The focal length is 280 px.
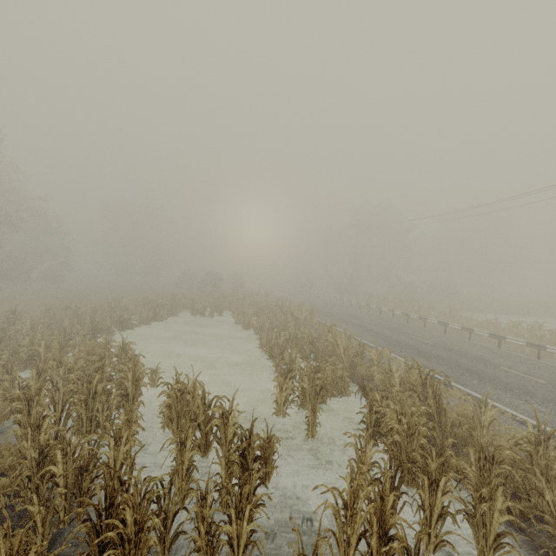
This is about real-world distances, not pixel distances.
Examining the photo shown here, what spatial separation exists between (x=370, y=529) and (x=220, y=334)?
18805 mm

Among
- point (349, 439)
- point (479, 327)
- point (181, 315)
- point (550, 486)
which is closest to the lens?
point (550, 486)

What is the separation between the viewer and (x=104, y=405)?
7.48 m

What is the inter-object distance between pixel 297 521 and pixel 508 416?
304 inches

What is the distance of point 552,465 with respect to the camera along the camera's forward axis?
16.7ft

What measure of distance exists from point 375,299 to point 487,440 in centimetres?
2510

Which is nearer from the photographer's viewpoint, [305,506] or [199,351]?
[305,506]

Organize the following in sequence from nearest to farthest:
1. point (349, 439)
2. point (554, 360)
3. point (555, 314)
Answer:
1. point (349, 439)
2. point (554, 360)
3. point (555, 314)

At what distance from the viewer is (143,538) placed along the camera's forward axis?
3.71m

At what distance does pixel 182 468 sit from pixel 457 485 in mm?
5172

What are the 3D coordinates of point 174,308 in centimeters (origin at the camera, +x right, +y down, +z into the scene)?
(-953, 283, 2552)

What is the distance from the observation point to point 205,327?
23.8m

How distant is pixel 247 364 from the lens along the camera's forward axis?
15258mm

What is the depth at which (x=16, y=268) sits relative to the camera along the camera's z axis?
30125mm

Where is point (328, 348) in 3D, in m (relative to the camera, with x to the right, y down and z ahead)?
(2.31, 3.22, 12.62)

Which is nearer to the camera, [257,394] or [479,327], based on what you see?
[257,394]

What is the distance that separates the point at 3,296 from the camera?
29.5 metres

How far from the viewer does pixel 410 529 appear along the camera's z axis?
535cm

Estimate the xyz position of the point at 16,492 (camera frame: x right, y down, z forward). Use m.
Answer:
(-5.35, 4.38, 5.68)

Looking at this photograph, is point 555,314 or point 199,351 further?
point 555,314

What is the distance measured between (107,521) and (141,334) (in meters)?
18.3
